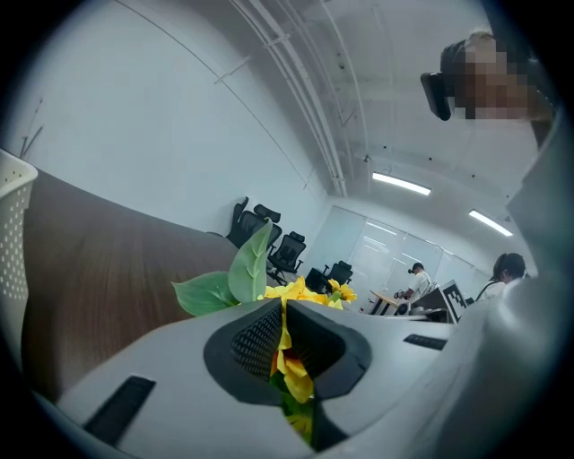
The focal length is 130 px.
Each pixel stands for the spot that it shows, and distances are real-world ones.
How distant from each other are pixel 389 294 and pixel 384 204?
2190mm

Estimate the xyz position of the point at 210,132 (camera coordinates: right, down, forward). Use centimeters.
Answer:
(-82.0, -105.3, 117.3)

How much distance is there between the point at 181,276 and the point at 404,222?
3938 mm

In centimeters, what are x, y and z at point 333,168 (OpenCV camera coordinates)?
(100.2, -128.7, 263.1)

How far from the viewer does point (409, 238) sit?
2.535 metres

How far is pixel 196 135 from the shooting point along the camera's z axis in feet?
3.592

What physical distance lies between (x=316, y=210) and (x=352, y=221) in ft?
3.252

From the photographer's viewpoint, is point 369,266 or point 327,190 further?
point 327,190

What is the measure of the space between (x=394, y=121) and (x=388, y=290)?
3.495 meters

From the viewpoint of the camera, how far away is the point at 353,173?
3398mm

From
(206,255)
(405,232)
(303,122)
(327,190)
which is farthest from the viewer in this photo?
(327,190)

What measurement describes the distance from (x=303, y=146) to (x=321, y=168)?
0.881 m

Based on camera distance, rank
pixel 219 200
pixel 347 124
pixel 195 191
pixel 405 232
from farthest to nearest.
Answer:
pixel 405 232 > pixel 347 124 > pixel 219 200 > pixel 195 191

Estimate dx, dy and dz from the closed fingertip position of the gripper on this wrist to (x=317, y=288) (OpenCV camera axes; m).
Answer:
(0.672, 1.207, 2.572)

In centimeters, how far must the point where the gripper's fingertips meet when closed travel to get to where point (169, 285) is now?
25.8

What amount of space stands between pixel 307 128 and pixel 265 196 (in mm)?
1566

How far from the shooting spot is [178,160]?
3.519ft

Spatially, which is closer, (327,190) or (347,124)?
(347,124)

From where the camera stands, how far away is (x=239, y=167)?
161.1 centimetres

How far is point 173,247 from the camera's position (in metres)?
0.328

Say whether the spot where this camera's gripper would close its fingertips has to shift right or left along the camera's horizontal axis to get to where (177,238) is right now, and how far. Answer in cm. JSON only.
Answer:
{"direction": "left", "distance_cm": 37.8}

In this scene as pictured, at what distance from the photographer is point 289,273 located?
10.664 ft

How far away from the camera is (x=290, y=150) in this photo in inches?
83.16

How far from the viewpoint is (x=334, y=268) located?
2969mm

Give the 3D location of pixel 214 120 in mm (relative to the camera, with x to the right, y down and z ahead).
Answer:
(-775, -1186, 1142)

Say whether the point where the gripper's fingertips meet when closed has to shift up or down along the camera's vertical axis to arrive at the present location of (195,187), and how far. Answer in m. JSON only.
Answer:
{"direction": "up", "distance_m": 0.512}

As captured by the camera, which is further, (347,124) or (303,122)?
(347,124)
